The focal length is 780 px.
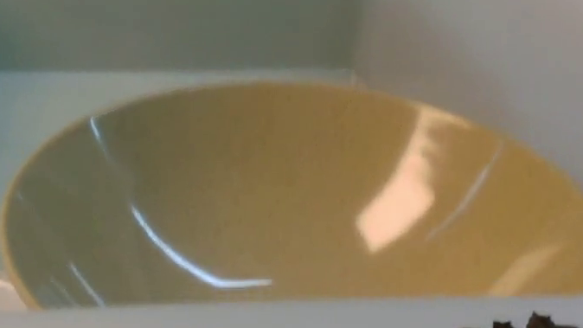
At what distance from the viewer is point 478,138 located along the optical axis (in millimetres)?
363

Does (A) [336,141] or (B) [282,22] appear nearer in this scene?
(A) [336,141]

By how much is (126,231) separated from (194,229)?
3.4cm

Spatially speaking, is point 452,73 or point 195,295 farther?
point 452,73

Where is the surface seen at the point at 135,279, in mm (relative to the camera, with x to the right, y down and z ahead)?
(-68, 50, 334)

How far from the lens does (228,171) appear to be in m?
0.375

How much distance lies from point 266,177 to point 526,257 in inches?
4.98

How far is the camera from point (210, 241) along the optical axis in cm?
36.3

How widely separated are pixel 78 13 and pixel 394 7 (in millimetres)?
235

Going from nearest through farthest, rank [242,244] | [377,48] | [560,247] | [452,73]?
[560,247] < [242,244] < [452,73] < [377,48]

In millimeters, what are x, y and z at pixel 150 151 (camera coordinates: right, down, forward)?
(-66, -6, 358)

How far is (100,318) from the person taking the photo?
152 millimetres

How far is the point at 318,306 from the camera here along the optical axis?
163mm

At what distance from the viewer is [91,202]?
1.088 feet

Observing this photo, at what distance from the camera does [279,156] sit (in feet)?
1.263

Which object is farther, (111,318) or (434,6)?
(434,6)

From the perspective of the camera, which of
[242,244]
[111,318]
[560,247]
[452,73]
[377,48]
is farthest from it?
[377,48]

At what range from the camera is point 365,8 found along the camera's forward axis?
624 millimetres

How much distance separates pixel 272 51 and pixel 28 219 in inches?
14.57

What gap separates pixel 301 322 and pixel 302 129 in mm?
240

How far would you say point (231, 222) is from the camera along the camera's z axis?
369 millimetres

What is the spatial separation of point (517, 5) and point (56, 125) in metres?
0.302

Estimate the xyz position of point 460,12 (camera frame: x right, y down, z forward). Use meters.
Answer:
(0.098, -0.088, 0.471)
